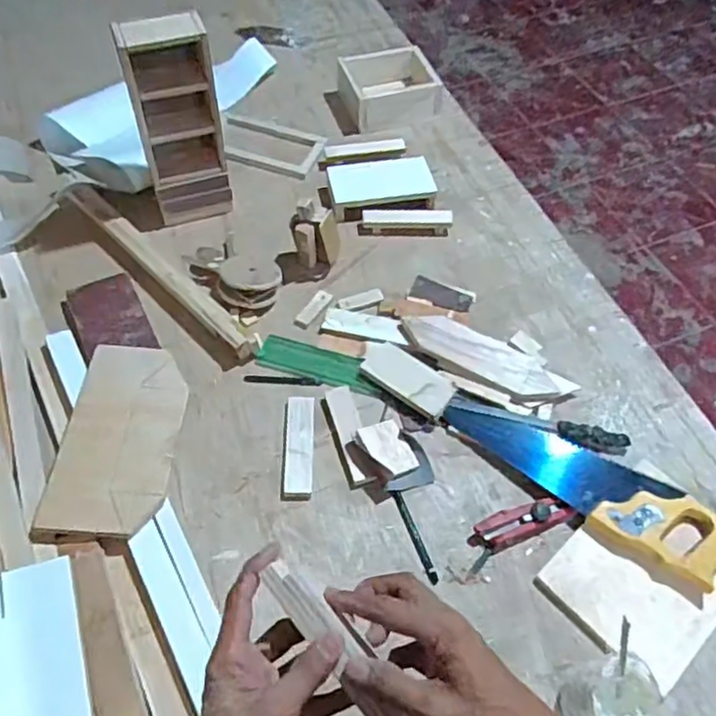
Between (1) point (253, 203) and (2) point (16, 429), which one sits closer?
(2) point (16, 429)

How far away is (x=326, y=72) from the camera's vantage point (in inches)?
51.29

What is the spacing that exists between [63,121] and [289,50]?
495 mm

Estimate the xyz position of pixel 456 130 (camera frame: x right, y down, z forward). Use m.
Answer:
(0.181, -0.420, 1.198)

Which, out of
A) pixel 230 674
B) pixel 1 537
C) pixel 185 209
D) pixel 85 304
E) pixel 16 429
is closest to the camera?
pixel 230 674

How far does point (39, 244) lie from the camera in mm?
989

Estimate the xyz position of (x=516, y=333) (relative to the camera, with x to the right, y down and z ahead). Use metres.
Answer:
(0.222, -0.034, 0.910)

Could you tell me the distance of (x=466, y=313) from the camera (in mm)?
946

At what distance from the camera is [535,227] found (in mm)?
1064

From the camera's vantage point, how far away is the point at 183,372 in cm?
85.9

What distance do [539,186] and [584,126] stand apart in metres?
0.464

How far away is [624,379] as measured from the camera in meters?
0.882

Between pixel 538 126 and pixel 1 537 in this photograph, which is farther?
pixel 538 126

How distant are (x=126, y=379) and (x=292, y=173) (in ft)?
1.592

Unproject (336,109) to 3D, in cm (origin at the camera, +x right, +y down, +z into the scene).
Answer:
(-4.1, -47.5, 123.7)

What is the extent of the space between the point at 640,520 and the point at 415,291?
1.421 feet

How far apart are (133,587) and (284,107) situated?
2.940 ft

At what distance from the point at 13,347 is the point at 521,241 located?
761 millimetres

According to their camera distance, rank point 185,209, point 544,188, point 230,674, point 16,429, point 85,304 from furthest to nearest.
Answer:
point 544,188
point 185,209
point 85,304
point 16,429
point 230,674

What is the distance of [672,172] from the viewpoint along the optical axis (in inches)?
82.88

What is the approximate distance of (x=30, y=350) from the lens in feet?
2.818

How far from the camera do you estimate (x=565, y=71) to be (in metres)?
2.581

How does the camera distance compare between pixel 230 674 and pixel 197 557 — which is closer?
pixel 230 674
